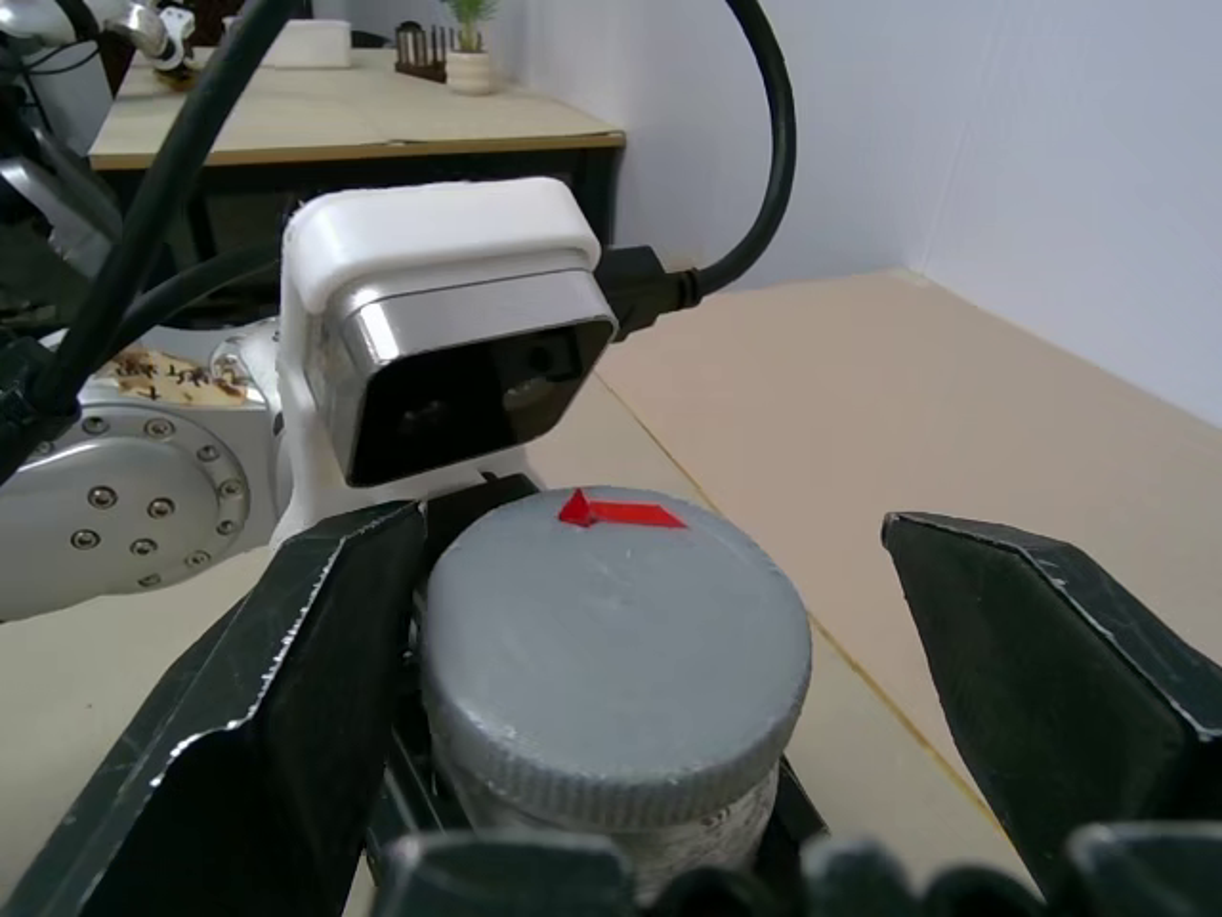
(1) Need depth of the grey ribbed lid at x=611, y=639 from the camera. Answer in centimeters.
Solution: 8.0
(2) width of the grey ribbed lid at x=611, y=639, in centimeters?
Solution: 4.4
